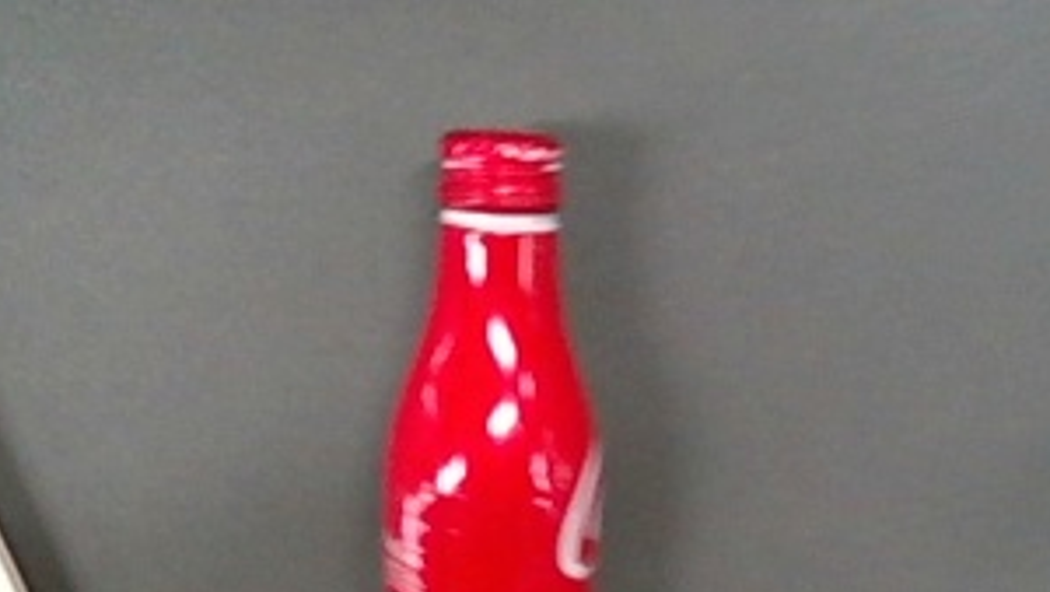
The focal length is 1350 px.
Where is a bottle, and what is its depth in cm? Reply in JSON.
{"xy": [495, 450], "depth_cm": 30.4}
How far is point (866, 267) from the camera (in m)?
0.335
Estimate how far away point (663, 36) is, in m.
0.322
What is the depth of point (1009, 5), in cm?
31.6
